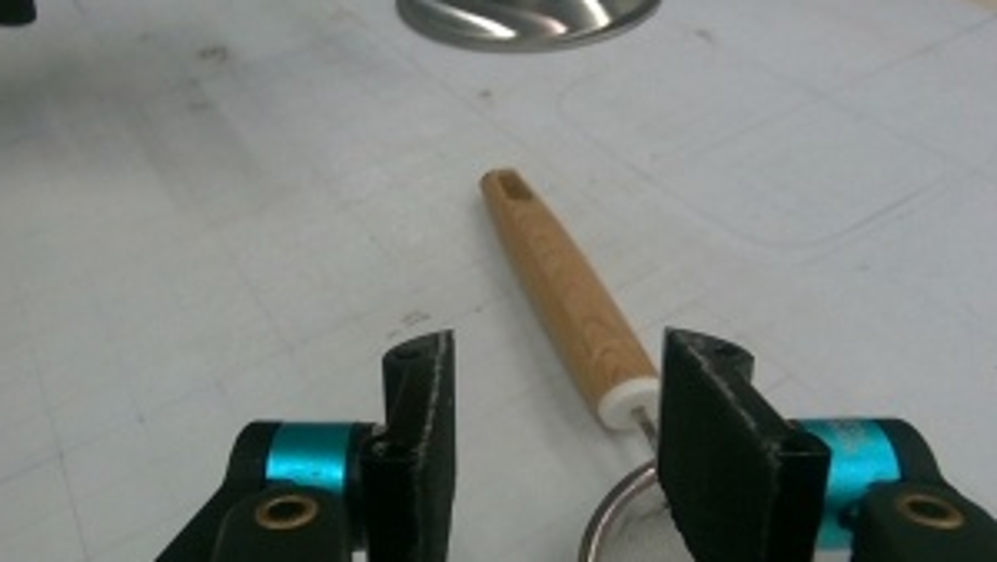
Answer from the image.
Would you mind estimating how wide the handle at [589, 330] is? No need to be exact. -> 20 millimeters
